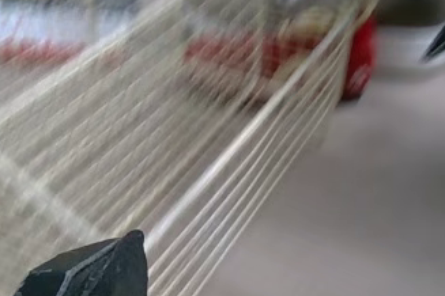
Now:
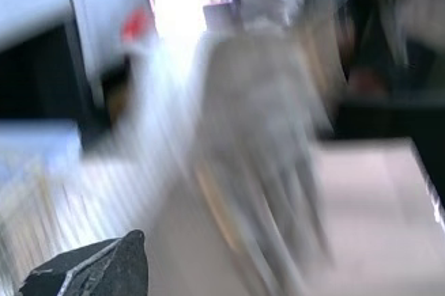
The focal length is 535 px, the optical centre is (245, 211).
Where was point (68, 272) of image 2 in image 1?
on the gripper
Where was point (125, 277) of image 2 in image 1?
on the gripper
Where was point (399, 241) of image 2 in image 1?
out of view
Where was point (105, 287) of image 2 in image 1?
on the gripper
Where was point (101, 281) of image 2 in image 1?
on the gripper
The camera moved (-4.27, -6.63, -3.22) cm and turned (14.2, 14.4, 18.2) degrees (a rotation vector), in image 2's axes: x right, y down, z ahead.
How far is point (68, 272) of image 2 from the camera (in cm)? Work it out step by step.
Same point in image 1: it moves with the camera, so can't triangulate
Depth by eye ≈ 7.5 cm
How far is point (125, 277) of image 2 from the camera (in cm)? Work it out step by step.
Same point in image 1: it moves with the camera, so can't triangulate
Depth by eye ≈ 8.8 cm
